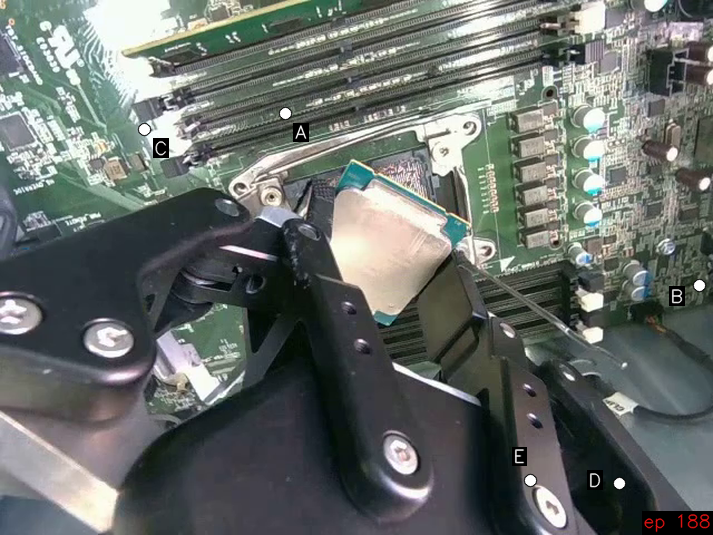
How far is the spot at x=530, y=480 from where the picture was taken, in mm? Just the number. 69
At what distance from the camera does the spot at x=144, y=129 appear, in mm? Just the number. 167
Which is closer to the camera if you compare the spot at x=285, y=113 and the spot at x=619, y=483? spot at x=619, y=483
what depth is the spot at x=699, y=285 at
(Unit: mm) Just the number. 213
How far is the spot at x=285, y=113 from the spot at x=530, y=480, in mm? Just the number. 142
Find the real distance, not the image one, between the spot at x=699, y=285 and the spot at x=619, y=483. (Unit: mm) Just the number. 173
